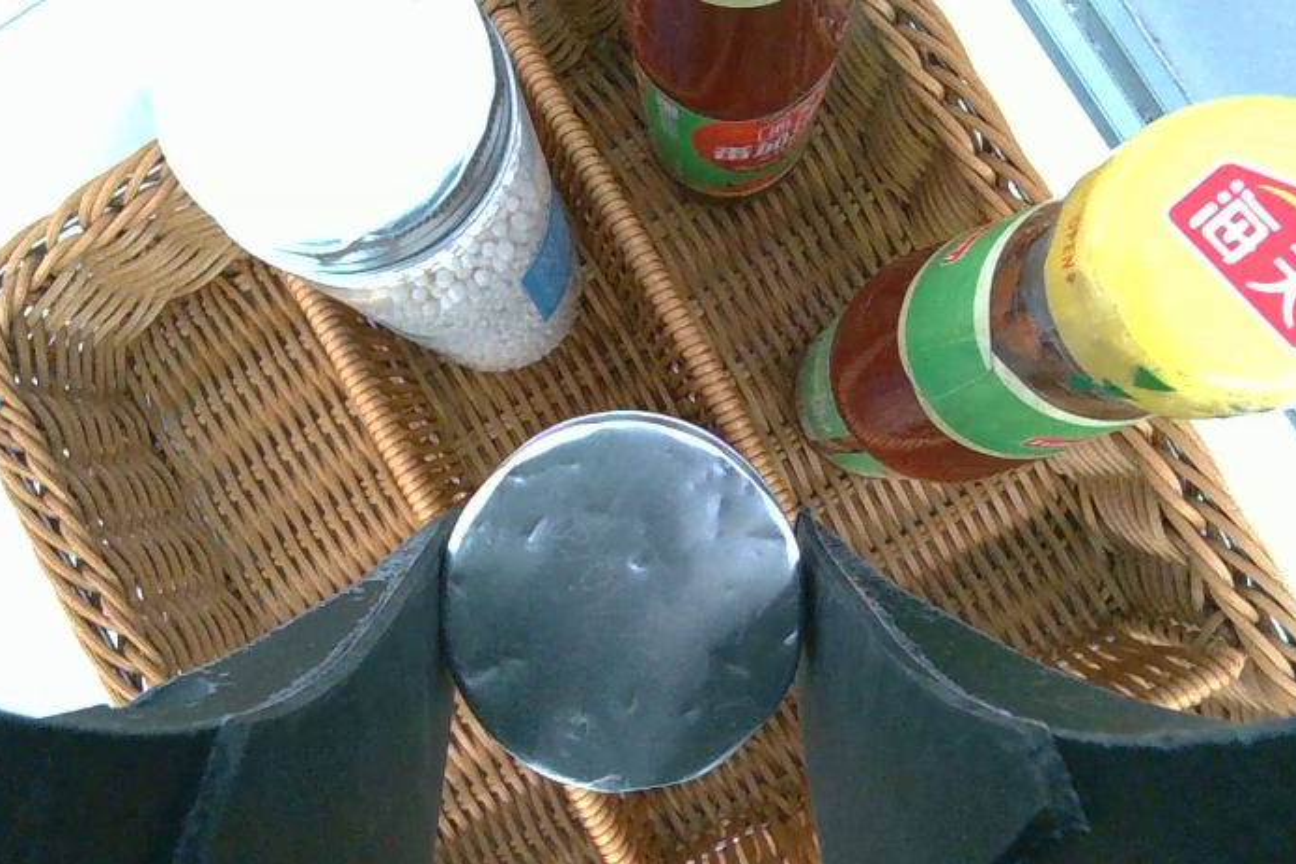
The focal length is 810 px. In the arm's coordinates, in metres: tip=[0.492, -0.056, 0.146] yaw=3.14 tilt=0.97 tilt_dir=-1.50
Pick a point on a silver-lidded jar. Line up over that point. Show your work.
Silver-lidded jar: at (396, 204)
Where the gripper would land: (628, 539)
Offset right in the picture ≈ -0.034 m
Offset up in the picture ≈ 0.054 m
Picture right, in the arm's axes = (cos(yaw), sin(yaw)) = (cos(3.14), sin(3.14)) = (-1.000, 0.002)
Picture up, in the arm's axes = (-sin(yaw), cos(yaw)) = (-0.002, -1.000)
Move = offset right * picture right + offset up * picture up = -0.034 * (-1.000, 0.002) + 0.054 * (-0.002, -1.000) = (0.034, -0.054) m
New position = tip + move = (0.492, -0.056) + (0.034, -0.054) = (0.526, -0.110) m
Distance to move = sqrt(0.034^2 + (-0.054)^2) = 0.064 m
Lined up already (within 0.02 m)? 0.064 >= 0.02, so no
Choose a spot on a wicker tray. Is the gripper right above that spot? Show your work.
Wicker tray: at (232, 439)
Where the gripper would land: (628, 539)
Offset right in the picture ≈ -0.151 m
Offset up in the picture ≈ 0.029 m
Picture right, in the arm's axes = (cos(yaw), sin(yaw)) = (cos(3.14), sin(3.14)) = (-1.000, 0.002)
Picture up, in the arm's axes = (-sin(yaw), cos(yaw)) = (-0.002, -1.000)
Move = offset right * picture right + offset up * picture up = -0.151 * (-1.000, 0.002) + 0.029 * (-0.002, -1.000) = (0.151, -0.029) m
New position = tip + move = (0.492, -0.056) + (0.151, -0.029) = (0.643, -0.085) m
Distance to move = sqrt(0.151^2 + (-0.029)^2) = 0.154 m
Lined up (within 0.02 m)? 0.154 >= 0.02, so no
